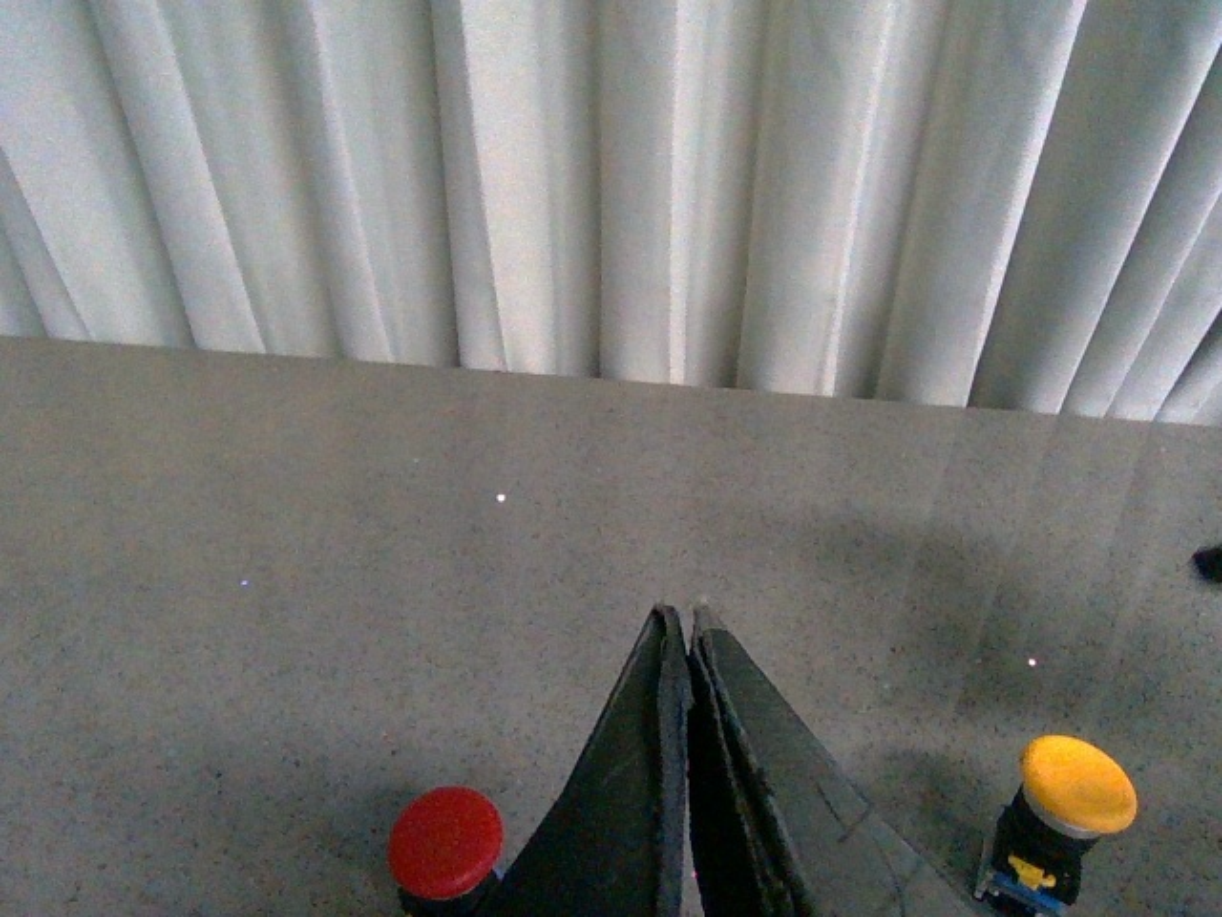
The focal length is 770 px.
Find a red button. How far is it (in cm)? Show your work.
Location: (447, 835)
Opposite edges: (390, 843), (501, 843)
Apparent size = 501 - 390 = 111 px
Actual size ≈ 3.6 cm
Distance = focal length * actual size / apparent size = 770 * 3.6 / 111 = 25.0 cm
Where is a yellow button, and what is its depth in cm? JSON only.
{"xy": [1072, 778], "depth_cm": 27.2}
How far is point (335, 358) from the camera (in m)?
0.775
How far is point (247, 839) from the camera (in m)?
0.326
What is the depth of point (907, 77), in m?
0.565
